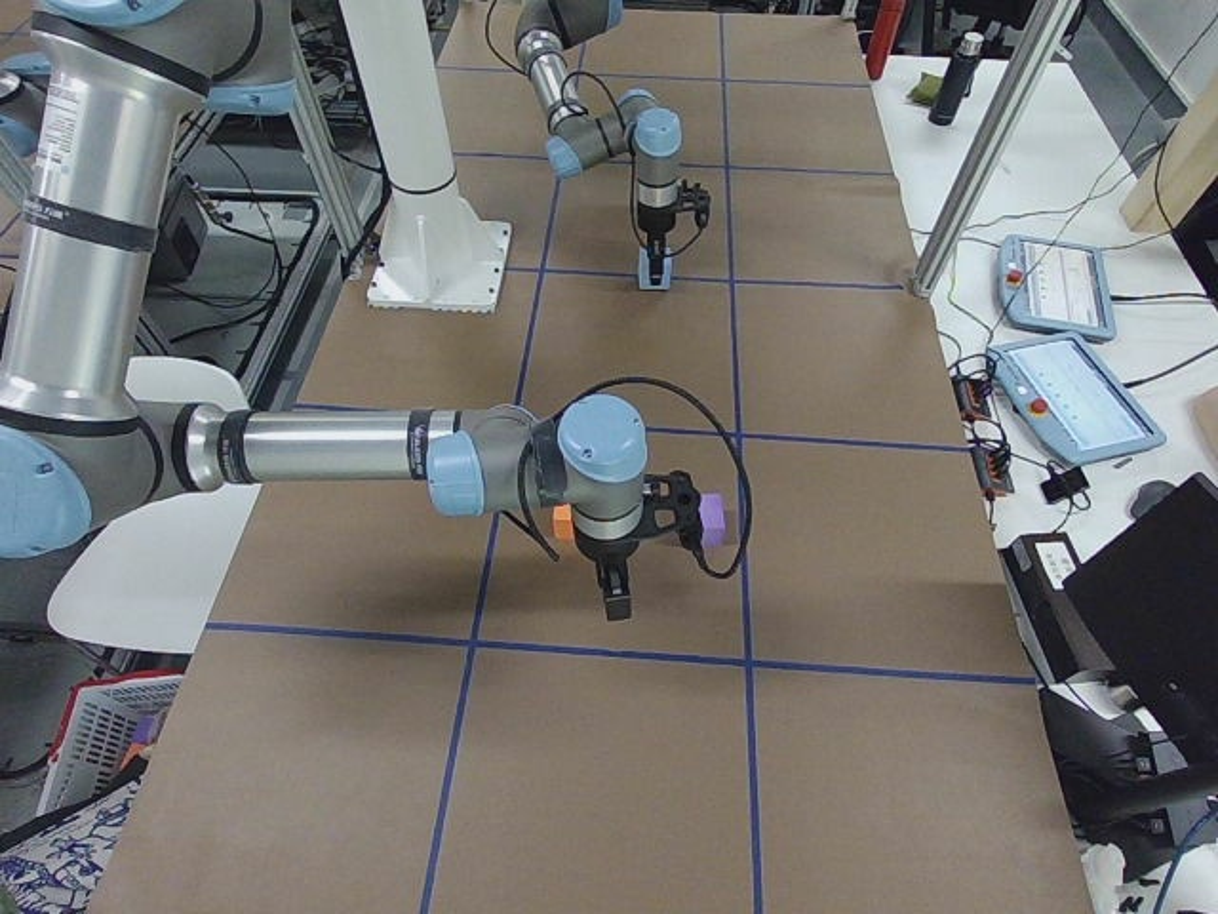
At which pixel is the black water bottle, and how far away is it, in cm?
(958, 82), 191.2 cm
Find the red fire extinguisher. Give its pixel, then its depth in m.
(885, 29), 2.002 m
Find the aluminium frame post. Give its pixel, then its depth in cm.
(1043, 35), 102.0 cm
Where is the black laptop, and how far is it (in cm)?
(1150, 598), 86.5 cm
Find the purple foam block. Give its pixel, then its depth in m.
(714, 534), 1.081 m
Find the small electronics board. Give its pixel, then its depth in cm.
(988, 444), 130.0 cm
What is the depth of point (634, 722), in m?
0.96
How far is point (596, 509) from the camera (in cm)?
65.5
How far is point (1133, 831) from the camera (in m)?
0.96
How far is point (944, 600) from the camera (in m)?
1.06
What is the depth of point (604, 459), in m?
0.59
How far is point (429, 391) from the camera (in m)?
1.28
